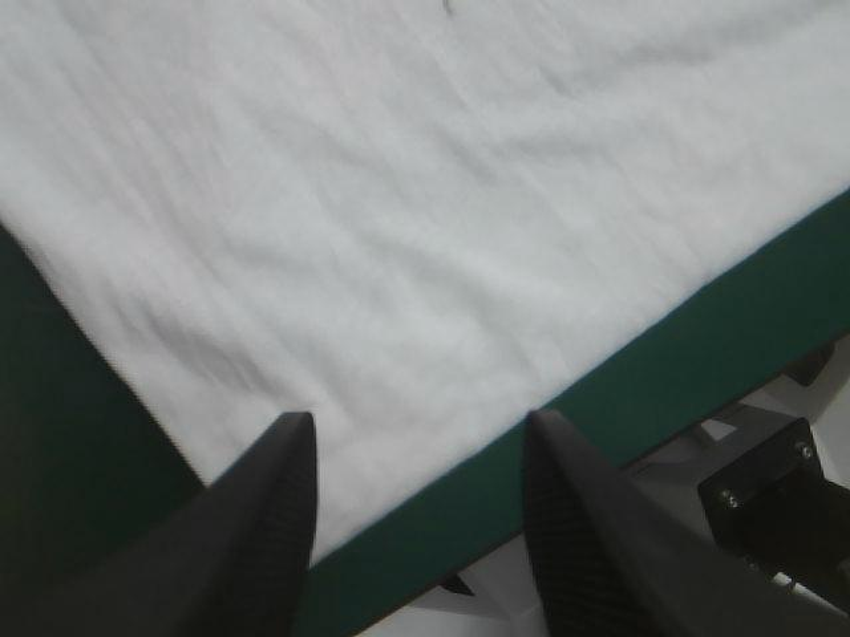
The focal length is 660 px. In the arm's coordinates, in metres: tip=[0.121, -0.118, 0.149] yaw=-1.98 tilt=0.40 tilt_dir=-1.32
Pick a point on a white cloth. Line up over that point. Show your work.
White cloth: at (388, 218)
Spot straight below the gripper: (339, 364)
Error right in the picture ≈ 0.017 m
Error up in the picture ≈ 0.043 m
Picture right, in the arm's axes = (cos(yaw), sin(yaw)) = (cos(-1.98), sin(-1.98)) = (-0.398, -0.917)
Picture up, in the arm's axes = (-sin(yaw), cos(yaw)) = (0.917, -0.398)
Move = error right × picture right + error up × picture up = 0.017 × (-0.398, -0.917) + 0.043 × (0.917, -0.398) = (0.033, -0.033) m
New position = tip + move = (0.121, -0.118) + (0.033, -0.033) = (0.154, -0.151) m
Distance to move = √(0.033² + (-0.033)²) = 0.047 m
Lined up to begin with (within 0.02 m)? 0.047 ≥ 0.02, so no
